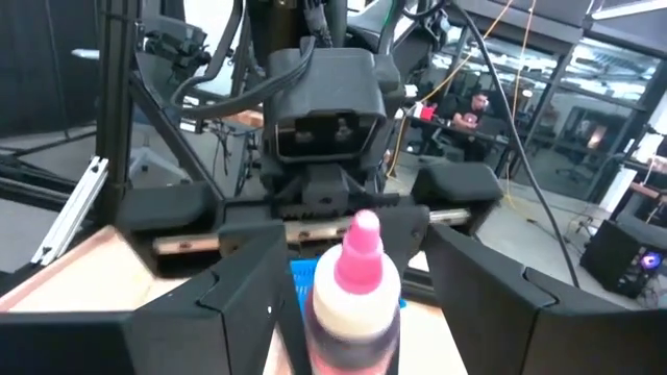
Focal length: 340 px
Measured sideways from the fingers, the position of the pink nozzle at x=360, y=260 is 0.3 centimetres to the left.
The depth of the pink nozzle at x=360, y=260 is 9.2 centimetres.
